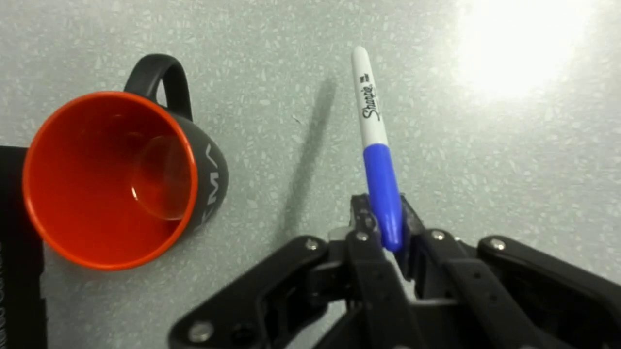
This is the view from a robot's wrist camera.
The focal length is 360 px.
Which is closer to the camera if you compare the blue pen at pixel (376, 146) and the mug at pixel (117, 180)? Use a full sentence.
=> Comparing the blue pen at pixel (376, 146) and the mug at pixel (117, 180), the smaller distance from the camera belongs to the blue pen.
Which is closer to the camera if you compare pixel (309, 26) and pixel (50, 185)? Use a full sentence.
=> Comparing pixel (309, 26) and pixel (50, 185), the smaller distance from the camera belongs to pixel (50, 185).
Which is closer to the camera if you compare pixel (405, 331) and pixel (18, 23)? Use a full sentence.
=> Comparing pixel (405, 331) and pixel (18, 23), the smaller distance from the camera belongs to pixel (405, 331).
Which is closer to the camera if you compare pixel (6, 218) and pixel (62, 200)? Use a full sentence.
=> Comparing pixel (6, 218) and pixel (62, 200), the smaller distance from the camera belongs to pixel (62, 200).
Estimate the camera's range to pixel (557, 64). In inches, please. Use a full sentence.
=> Pixel (557, 64) appears at a camera distance of 9.6 in.
